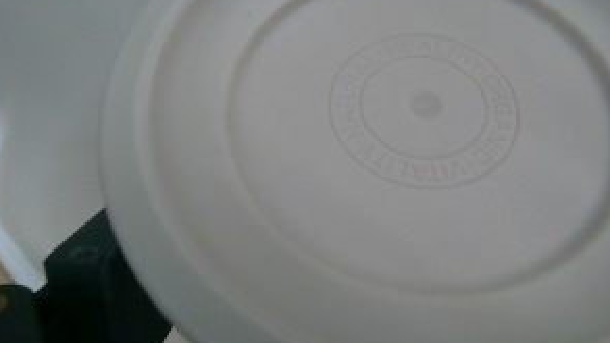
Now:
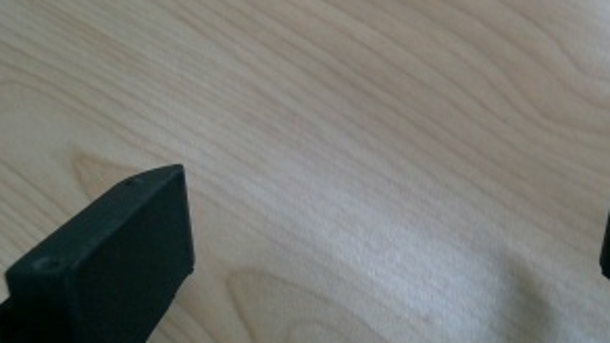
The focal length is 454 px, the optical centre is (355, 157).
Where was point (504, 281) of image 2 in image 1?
out of view
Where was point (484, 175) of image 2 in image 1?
out of view
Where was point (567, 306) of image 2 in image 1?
out of view
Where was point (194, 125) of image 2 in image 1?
out of view
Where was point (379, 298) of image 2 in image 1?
out of view
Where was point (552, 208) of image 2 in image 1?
out of view
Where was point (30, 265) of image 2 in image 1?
on the gripper
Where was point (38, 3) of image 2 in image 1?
out of view
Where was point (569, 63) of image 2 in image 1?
out of view
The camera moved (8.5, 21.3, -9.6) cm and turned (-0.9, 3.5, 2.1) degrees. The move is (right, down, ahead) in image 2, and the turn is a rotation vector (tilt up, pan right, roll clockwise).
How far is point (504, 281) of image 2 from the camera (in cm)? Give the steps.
In image 1: out of view, so can't triangulate
Depth by eye ~ 11.7 cm
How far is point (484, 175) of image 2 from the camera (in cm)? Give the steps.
In image 1: out of view, so can't triangulate
Depth by eye ~ 13.2 cm
